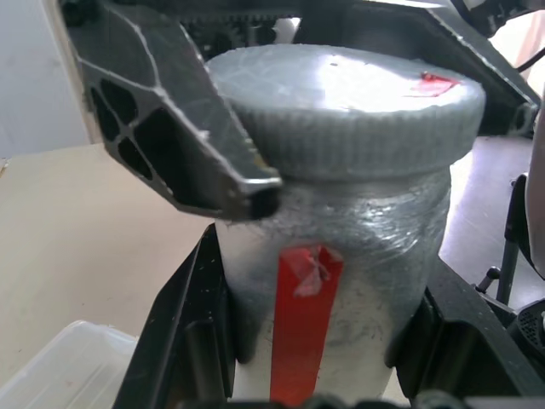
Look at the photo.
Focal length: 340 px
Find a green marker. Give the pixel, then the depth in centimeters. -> This photo doesn't show any green marker.
